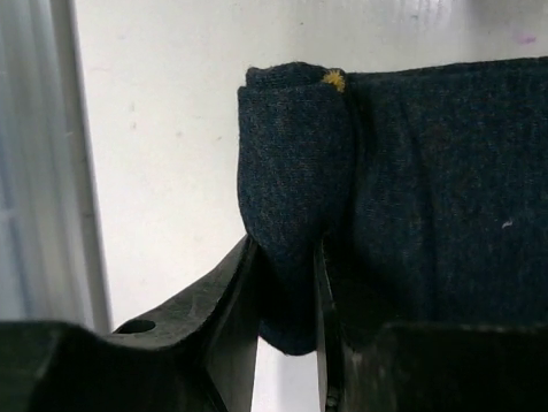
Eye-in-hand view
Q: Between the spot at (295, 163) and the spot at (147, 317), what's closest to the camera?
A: The spot at (147, 317).
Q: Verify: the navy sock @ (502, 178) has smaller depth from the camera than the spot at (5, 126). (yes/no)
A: Yes.
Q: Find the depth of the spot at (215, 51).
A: About 164mm.
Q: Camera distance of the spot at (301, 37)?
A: About 143mm.
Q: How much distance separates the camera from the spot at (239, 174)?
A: About 134mm.
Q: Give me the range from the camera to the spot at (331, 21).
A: About 136mm.
